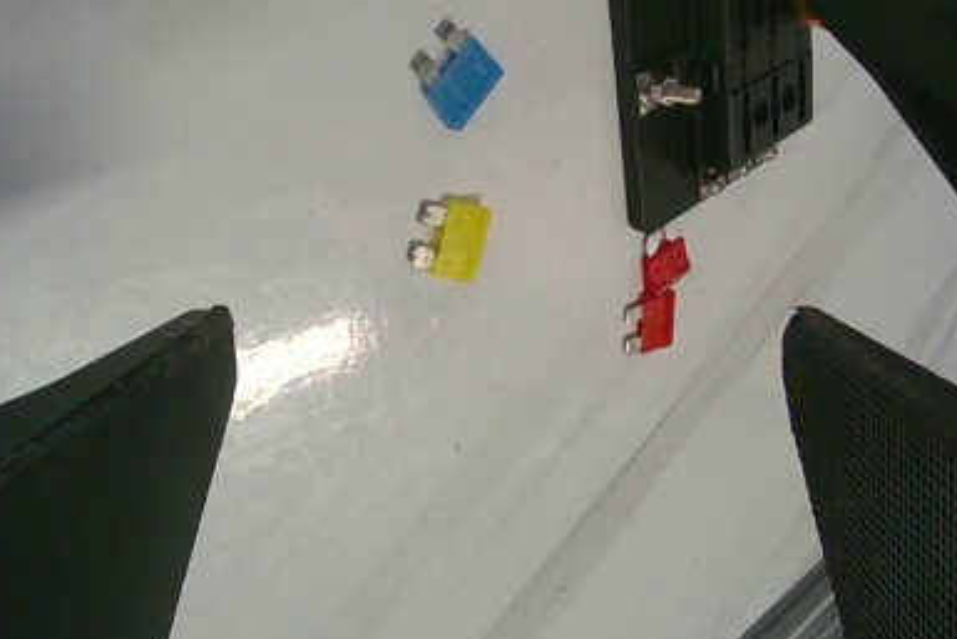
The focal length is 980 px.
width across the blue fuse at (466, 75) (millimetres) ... 19
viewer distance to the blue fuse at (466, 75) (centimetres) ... 22.3
